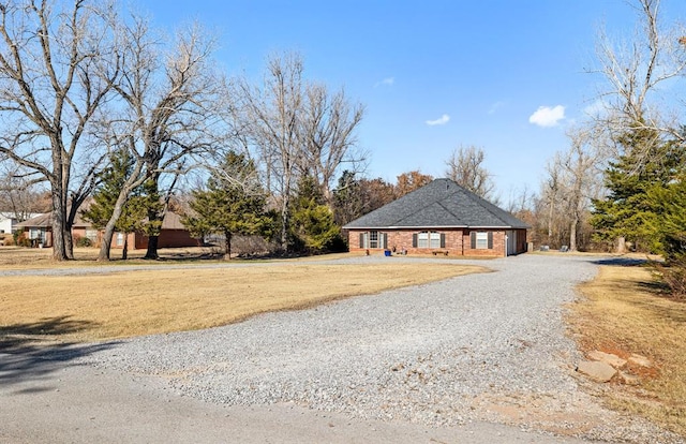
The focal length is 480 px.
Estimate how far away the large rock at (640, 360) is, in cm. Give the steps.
Opposite edges: (629, 356), (652, 364)
Physical size: about 33.5 cm
Size in pixels = sqrt((652 - 629)^2 + (364 - 356)^2) = 24 px
Depth = focal length * physical size / size in pixels = 480 * 33.5 / 24 = 670.0 cm
